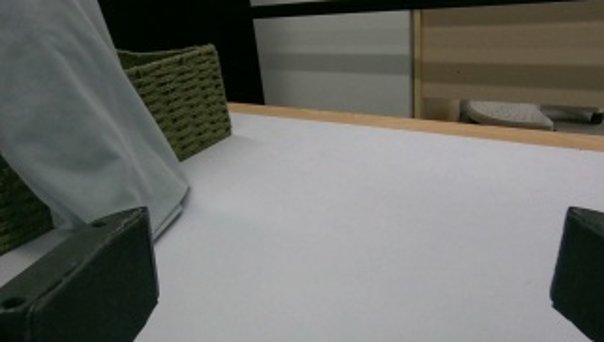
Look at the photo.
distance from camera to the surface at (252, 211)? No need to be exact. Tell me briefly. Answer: From where the picture was taken, the surface at (252, 211) is about 374 millimeters away.
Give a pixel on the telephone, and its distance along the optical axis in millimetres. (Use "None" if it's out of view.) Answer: None
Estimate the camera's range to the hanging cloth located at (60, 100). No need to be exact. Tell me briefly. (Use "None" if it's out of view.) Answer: The distance from the camera to the hanging cloth located at (60, 100) is 329 millimeters.
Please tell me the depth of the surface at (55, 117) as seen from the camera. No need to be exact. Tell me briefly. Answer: The camera sees the surface at (55, 117) at a depth of 330 millimeters.
